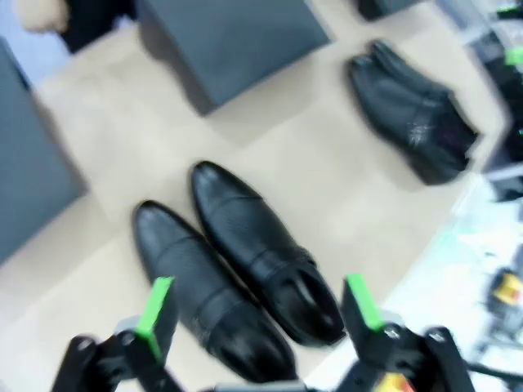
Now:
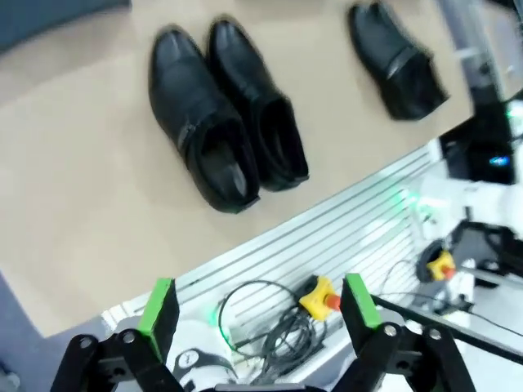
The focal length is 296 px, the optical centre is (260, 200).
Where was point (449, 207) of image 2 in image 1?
[506, 235]
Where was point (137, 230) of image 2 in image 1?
out of view
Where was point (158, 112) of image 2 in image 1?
hidden
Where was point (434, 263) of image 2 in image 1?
[499, 288]
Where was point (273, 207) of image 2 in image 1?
hidden
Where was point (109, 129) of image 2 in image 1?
hidden
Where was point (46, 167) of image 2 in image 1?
hidden
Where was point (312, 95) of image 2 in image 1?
[335, 204]
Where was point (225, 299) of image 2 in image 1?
out of view
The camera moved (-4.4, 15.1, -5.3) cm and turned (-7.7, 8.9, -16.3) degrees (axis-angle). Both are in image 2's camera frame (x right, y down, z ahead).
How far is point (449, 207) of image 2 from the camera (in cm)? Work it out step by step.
Same point in image 1: (506, 235)
Lens distortion: too large to triangulate
Estimated depth ≈ 72.9 cm
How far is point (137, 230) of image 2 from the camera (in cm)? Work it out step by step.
Same point in image 1: out of view, so can't triangulate
Estimated depth ≈ 38.1 cm
